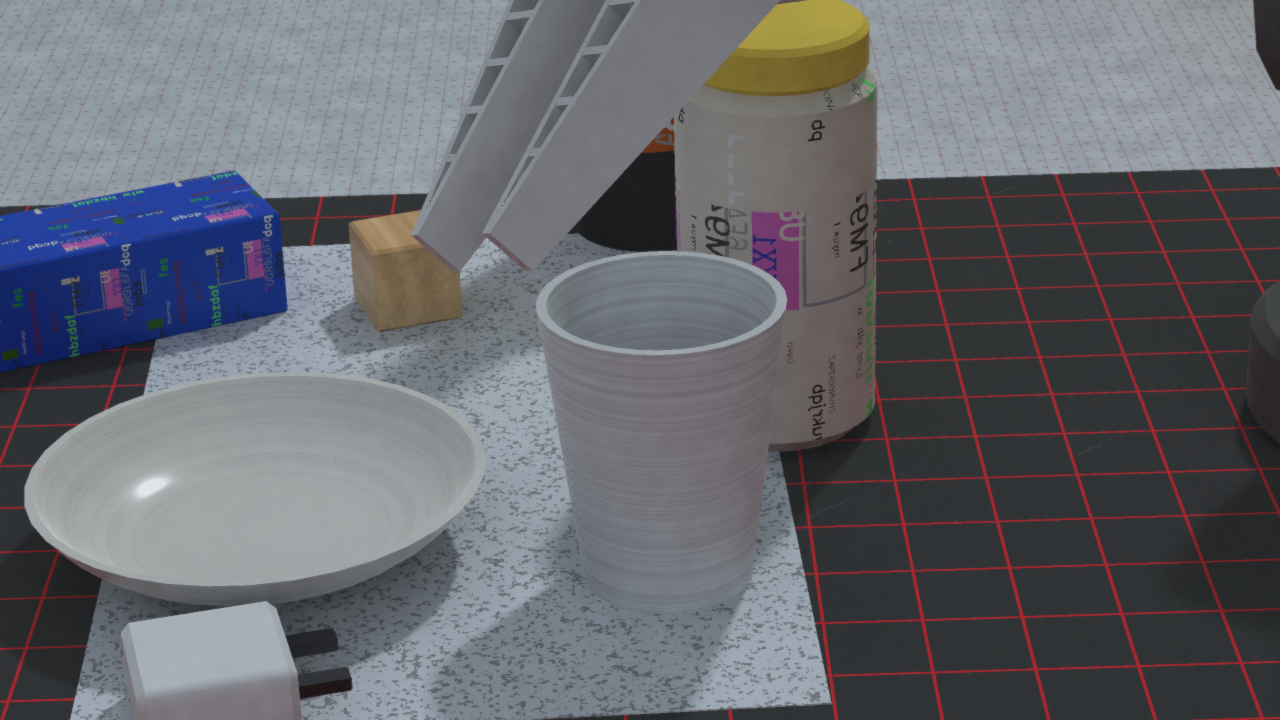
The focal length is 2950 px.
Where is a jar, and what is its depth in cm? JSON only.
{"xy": [795, 201], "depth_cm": 91.0}
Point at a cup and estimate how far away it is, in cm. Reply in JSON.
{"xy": [664, 420], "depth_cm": 82.6}
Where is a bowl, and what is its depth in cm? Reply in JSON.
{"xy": [255, 486], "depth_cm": 93.3}
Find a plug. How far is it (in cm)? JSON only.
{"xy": [224, 666], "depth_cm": 79.9}
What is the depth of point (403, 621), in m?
0.863
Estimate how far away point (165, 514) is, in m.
0.918
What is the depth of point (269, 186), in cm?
355.5
